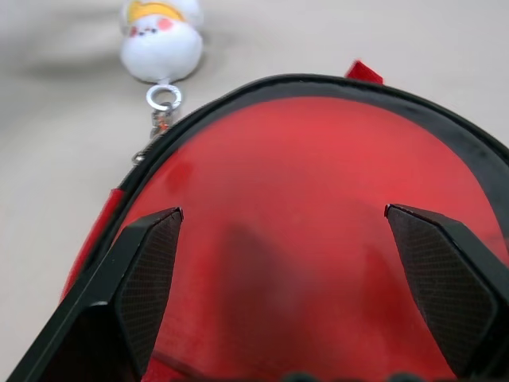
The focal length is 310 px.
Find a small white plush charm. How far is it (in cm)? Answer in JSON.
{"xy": [163, 43], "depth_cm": 21.1}
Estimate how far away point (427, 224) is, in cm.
8.1
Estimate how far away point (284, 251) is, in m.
0.111
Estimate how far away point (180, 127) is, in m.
0.151
